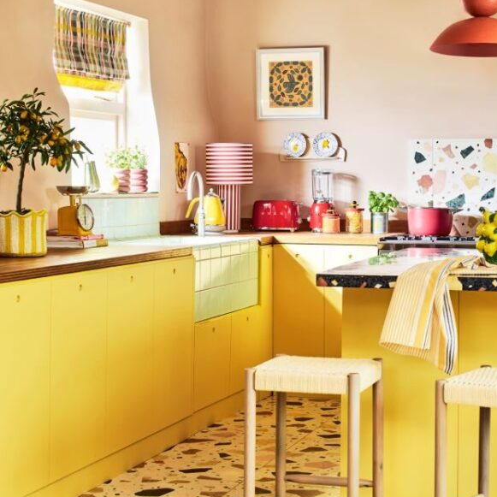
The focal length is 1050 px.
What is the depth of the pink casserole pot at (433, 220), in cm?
633.2
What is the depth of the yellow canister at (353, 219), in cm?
652.3
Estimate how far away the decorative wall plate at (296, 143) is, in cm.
687.1
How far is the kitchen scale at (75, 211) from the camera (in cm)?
496.9
